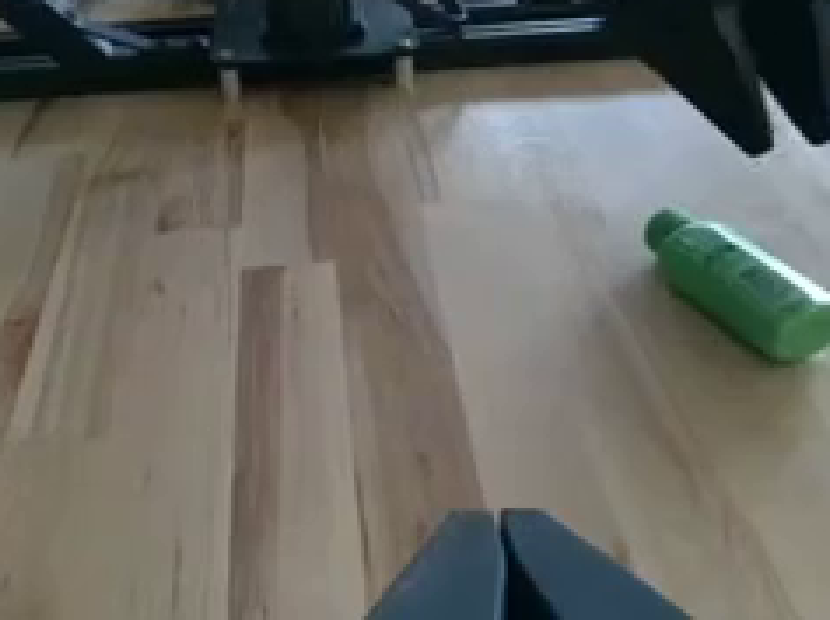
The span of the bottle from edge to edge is four centimetres.
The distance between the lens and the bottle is forty-six centimetres.
